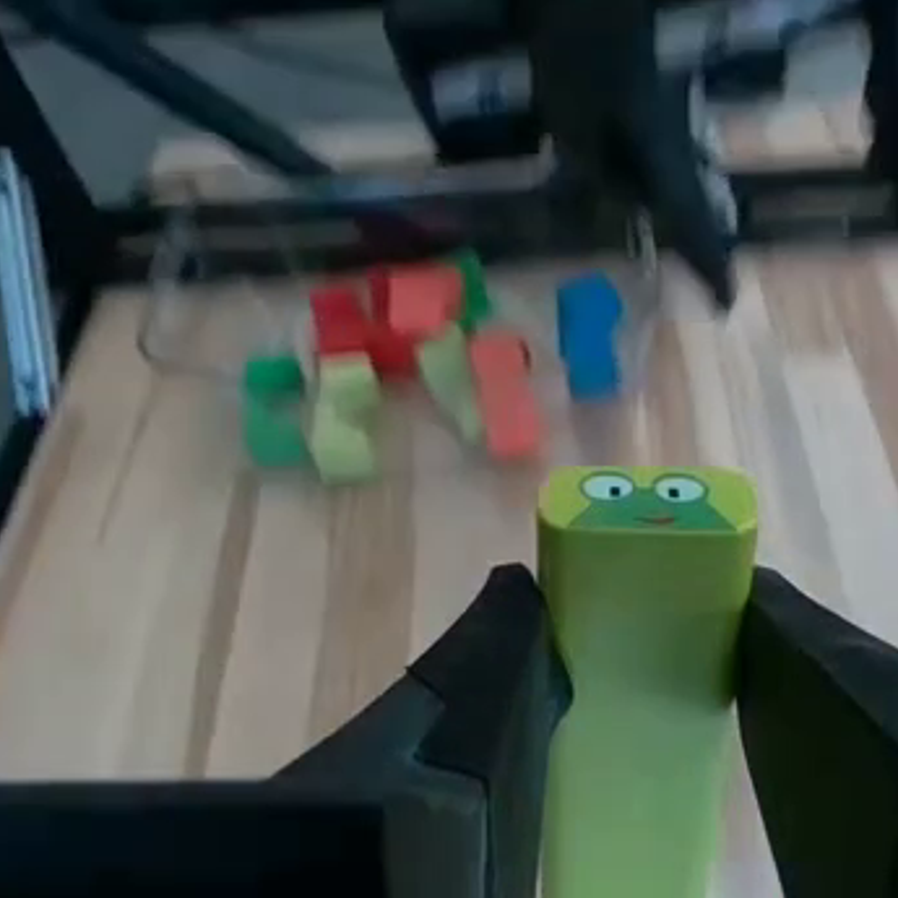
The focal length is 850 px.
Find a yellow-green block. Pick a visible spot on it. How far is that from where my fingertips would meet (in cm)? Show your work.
Where the fingertips would meet: pixel (648, 600), depth ≈ 10.9 cm
Yellow-green block: pixel (441, 352), depth ≈ 49.3 cm
Ahead = object depth − fingertip depth = 49.3 − 10.9 = 38.4 cm
Right of the fingertips ≈ -8.3 cm
Down from the fingertips ≈ -7.9 cm
Distance = √(ahead² + right² + down²) = √(38.4² + (-8.3)² + (-7.9)²) = 40.1 cm
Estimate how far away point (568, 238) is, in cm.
57.7
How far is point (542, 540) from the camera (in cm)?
9.3
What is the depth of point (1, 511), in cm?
47.2
